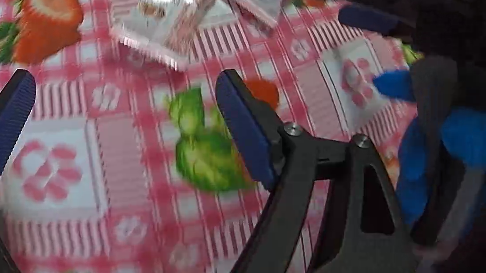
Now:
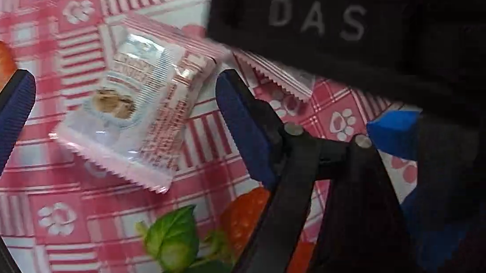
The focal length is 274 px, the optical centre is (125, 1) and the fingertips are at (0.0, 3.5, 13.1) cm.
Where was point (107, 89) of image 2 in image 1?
[148, 1]
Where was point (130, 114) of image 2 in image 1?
[162, 18]
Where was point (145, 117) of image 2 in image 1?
[171, 21]
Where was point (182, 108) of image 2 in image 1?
[193, 18]
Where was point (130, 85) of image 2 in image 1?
[161, 1]
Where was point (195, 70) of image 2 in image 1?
out of view
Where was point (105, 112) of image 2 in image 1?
[147, 15]
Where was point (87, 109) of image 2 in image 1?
[134, 14]
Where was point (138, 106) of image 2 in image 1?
[166, 14]
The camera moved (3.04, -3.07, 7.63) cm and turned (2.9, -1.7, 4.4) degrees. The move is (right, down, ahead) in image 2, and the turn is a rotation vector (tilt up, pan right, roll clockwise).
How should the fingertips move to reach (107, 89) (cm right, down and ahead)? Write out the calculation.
In image 1: (148, 1)
Lens distortion: small
With the camera's turn undone = (148, 1) rotated by (-2.9, 1.7, -4.4) degrees = (157, 13)
Shift in y = 13 - 89 = -76 px
Pixels from centre = 13 - 1 = 12 px
Depth = (focal length × move down - pixels from centre × move ahead) / shift = (274 × (-3.07) - 12 × 7.63) / (-76) = (-841.18 - 91.56) / (-76) = -932.74 / (-76) = 12.3 cm
Right of the camera = (x - centre x) × depth / focal length = (107 - 125) × 12.3 / 274 = -0.8 cm
Down from the camera = (y - centre y) × depth / focal length = (89 - 1) × 12.3 / 274 = 4.0 cm
Offset = (right, down, depth) - fingertips = (-0.8, 4.0, 12.3) - (0.0, 3.5, 13.1) = (-0.8, 0.5, -0.8) cm
Would the fingertips close on that exact spot? yes
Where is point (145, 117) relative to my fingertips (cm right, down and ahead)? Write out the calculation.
In image 1: (171, 21)
Lens distortion: too large to triangulate
Depth by eye ≈ 11.2 cm
Right of the camera ≈ 0.9 cm
Down from the camera ≈ 5.1 cm
Offset = (right, down, depth) - fingertips = (0.9, 5.1, 11.2) - (0.0, 3.5, 13.1) = (0.9, 1.6, -1.9) cm
Would the fingertips close on that exact spot? maybe
